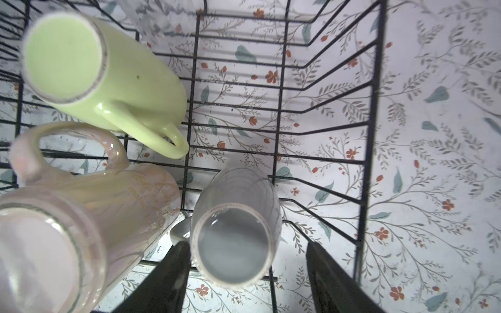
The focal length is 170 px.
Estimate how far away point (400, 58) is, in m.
0.23
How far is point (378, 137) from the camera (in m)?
0.23
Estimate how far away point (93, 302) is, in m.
0.10
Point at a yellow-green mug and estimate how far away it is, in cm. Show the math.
Position in the image: (89, 71)
Opposite edges: (92, 124), (130, 37)
Size in pixels = √((130 - 92)² + (124 - 37)²) = 95 px
True size ≈ 6.7 cm
Distance from the camera = focal length · true size / size in pixels = 170 · 6.7 / 95 = 12.0 cm
